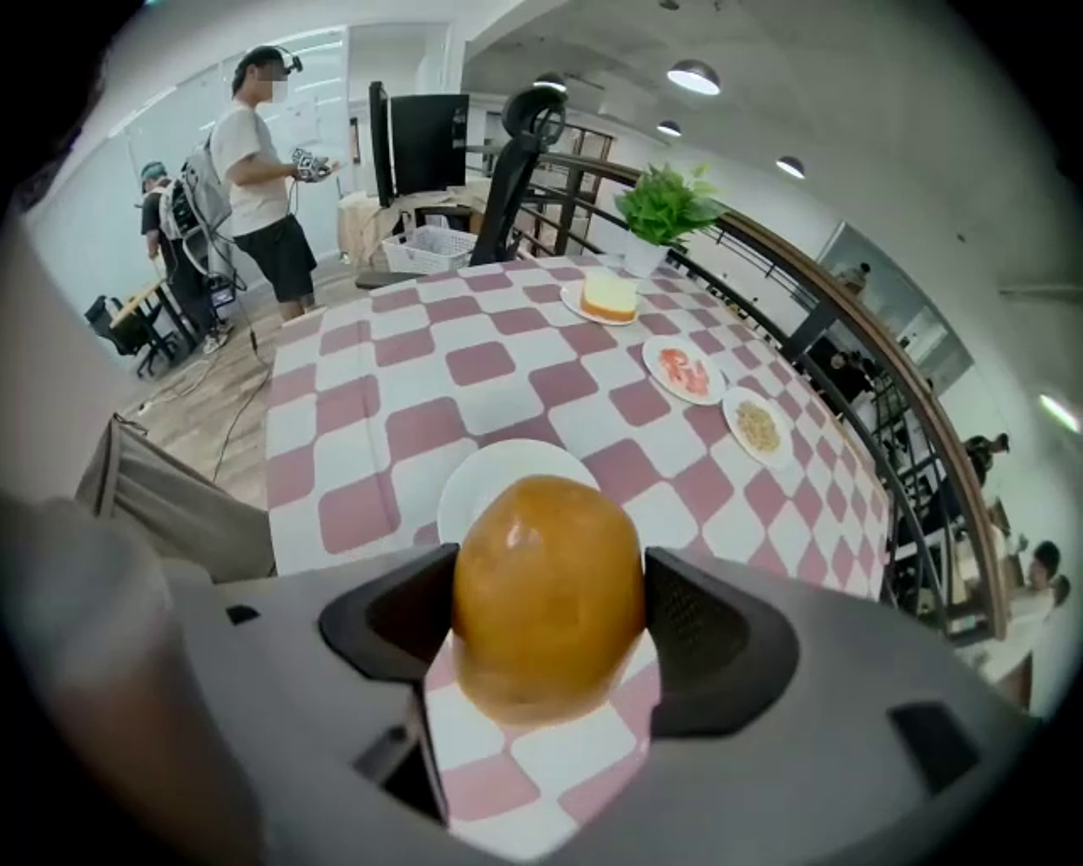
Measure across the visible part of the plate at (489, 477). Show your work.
True size ≈ 13.5 cm
Opposite edges: (439, 508), (570, 454)
Apparent size = √((570 − 439)² + (508 − 454)²) = 142 px
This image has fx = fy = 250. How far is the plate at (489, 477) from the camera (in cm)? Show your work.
Depth = focal length × true size / apparent size = 250 × 13.5 / 142 = 23.8 cm
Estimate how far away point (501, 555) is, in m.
0.067
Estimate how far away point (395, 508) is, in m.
0.209
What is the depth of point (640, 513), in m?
0.246
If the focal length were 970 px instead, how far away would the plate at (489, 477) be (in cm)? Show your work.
Depth = focal length × true size / apparent size = 970 × 13.5 / 142 = 92.2 cm
